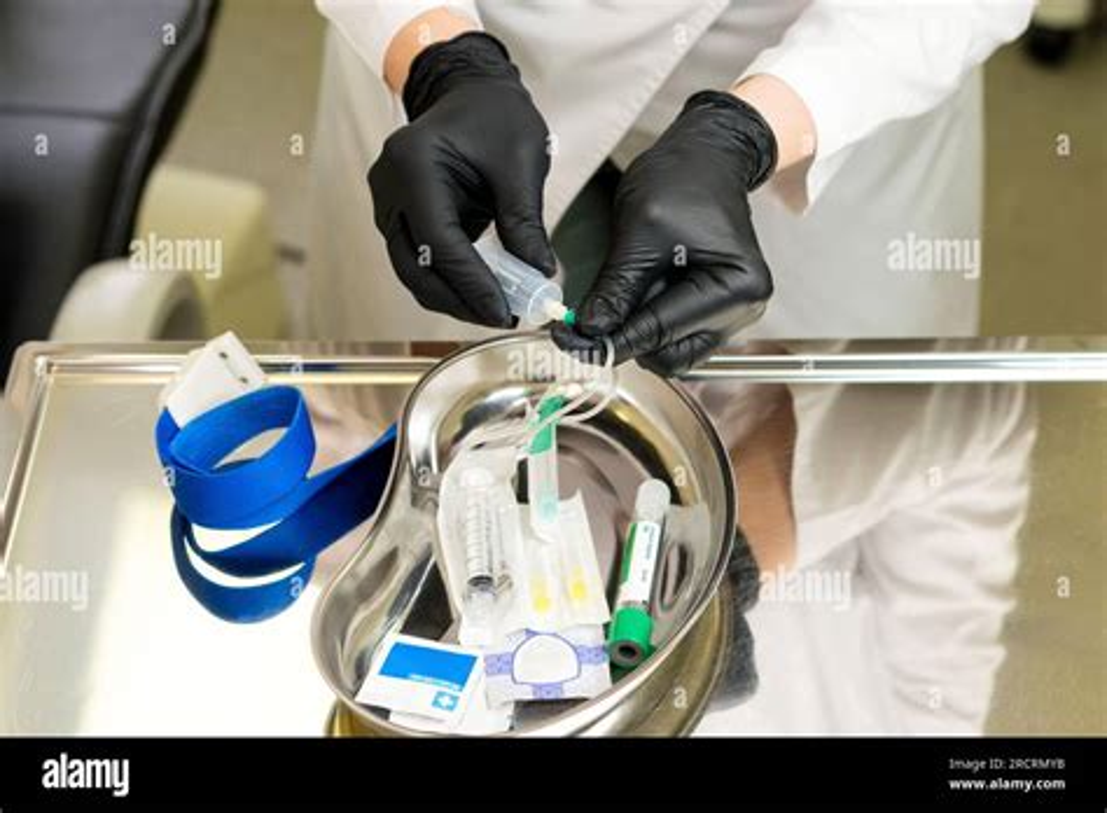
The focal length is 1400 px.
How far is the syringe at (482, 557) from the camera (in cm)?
92.7
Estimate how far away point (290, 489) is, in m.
0.967
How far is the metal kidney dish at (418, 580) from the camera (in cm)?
95.3
